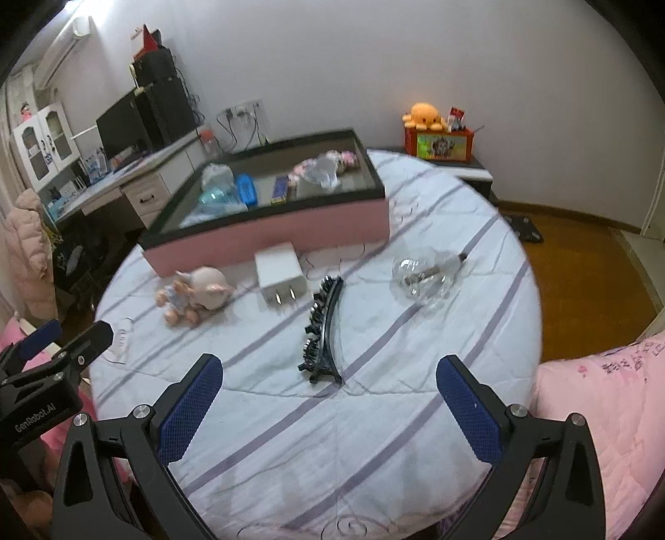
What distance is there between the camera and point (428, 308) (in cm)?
19.0

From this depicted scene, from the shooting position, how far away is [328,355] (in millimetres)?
171

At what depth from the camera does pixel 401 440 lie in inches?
5.13

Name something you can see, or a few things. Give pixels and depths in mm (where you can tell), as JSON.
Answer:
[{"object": "white charger", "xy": [279, 276], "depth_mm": 216}, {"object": "red box", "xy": [432, 135], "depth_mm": 961}, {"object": "black hair clip", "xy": [322, 328], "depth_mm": 185}, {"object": "pig doll", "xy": [195, 295], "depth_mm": 207}, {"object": "clear bulb", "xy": [424, 276]}]

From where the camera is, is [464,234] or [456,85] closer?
[464,234]

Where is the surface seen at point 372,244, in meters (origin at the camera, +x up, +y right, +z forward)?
(0.041, 0.045, 0.251)

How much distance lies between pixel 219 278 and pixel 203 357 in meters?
0.135

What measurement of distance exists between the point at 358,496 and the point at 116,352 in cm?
27.3

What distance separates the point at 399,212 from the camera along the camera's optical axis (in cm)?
27.8

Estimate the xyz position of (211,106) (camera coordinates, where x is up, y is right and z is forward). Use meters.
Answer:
(1.025, -0.665, 1.098)

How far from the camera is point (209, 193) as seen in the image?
0.338 metres

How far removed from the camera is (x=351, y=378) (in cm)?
16.5

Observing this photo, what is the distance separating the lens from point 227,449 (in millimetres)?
139

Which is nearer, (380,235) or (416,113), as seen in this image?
(380,235)

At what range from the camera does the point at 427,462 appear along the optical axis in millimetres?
118

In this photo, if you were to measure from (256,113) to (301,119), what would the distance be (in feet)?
0.852

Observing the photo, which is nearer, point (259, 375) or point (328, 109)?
point (259, 375)

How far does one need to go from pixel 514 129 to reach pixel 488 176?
533 mm
